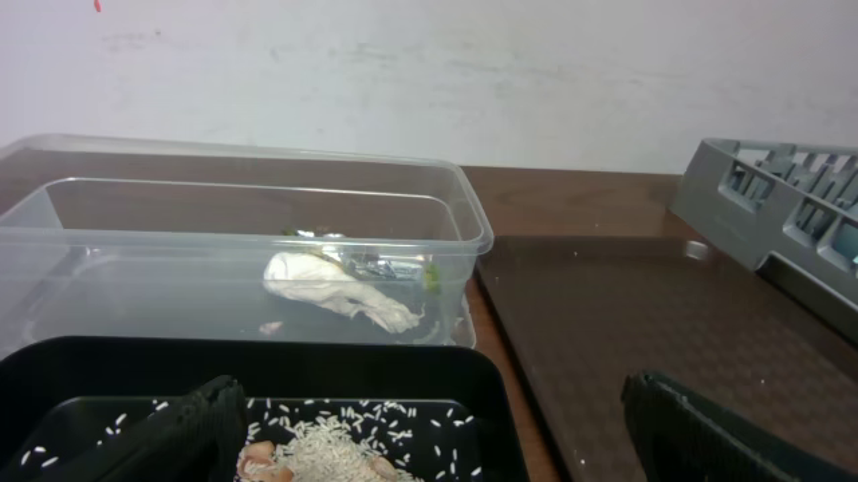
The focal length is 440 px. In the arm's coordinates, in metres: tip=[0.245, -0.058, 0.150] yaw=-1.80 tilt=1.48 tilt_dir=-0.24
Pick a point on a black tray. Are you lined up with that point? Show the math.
Black tray: at (75, 380)
Where the gripper would land if it went straight down: below the picture
Offset right in the picture ≈ -0.183 m
Offset up in the picture ≈ 0.103 m
Picture right, in the arm's axes = (cos(yaw), sin(yaw)) = (cos(-1.80), sin(-1.80)) = (-0.227, -0.974)
Picture up, in the arm's axes = (-sin(yaw), cos(yaw)) = (0.974, -0.227)
Move = offset right · picture right + offset up · picture up = -0.183 · (-0.227, -0.974) + 0.103 · (0.974, -0.227) = (0.142, 0.155) m
Target = tip + move = (0.245, -0.058) + (0.142, 0.155) = (0.387, 0.097) m
Distance to move = √(0.142² + 0.155²) = 0.210 m
Lined up (within 0.02 m)? 0.210 ≥ 0.02, so no
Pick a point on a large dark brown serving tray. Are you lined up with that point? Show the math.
Large dark brown serving tray: at (614, 307)
Where the gripper would land if it went straight down: below the picture
Offset right in the picture ≈ 0.190 m
Offset up in the picture ≈ 0.245 m
Picture right, in the arm's axes = (cos(yaw), sin(yaw)) = (cos(-1.80), sin(-1.80)) = (-0.227, -0.974)
Picture up, in the arm's axes = (-sin(yaw), cos(yaw)) = (0.974, -0.227)
Move = offset right · picture right + offset up · picture up = 0.190 · (-0.227, -0.974) + 0.245 · (0.974, -0.227) = (0.195, -0.241) m
Target = tip + move = (0.245, -0.058) + (0.195, -0.241) = (0.440, -0.299) m
Distance to move = √(0.195² + (-0.241)²) = 0.310 m
Lined up (within 0.02 m)? 0.310 ≥ 0.02, so no
